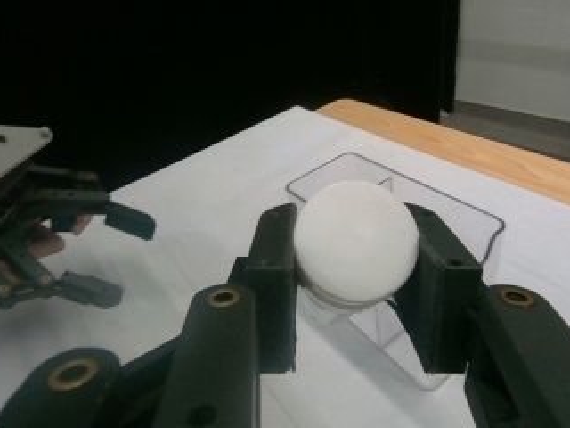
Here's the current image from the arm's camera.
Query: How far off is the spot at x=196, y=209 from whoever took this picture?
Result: Close to 455 mm.
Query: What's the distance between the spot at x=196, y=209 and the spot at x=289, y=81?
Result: Somewhere around 710 mm.
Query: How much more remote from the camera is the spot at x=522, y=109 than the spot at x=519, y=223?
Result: 1321 mm farther.
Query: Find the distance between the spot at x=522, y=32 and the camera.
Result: The spot at x=522, y=32 sits about 1495 mm away.
